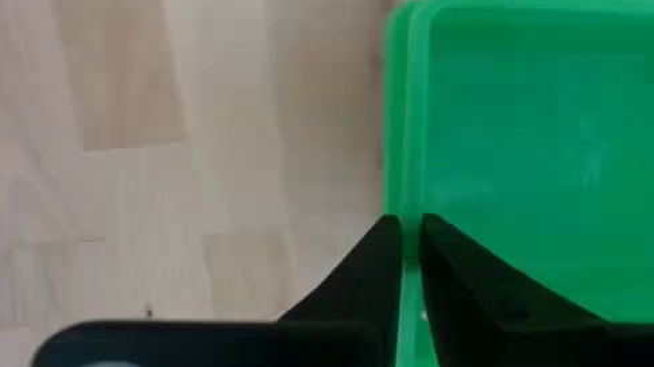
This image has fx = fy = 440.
Distance between end-effector fingertips and the green basket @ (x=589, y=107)? In inches, please.
roughly 4.8 inches

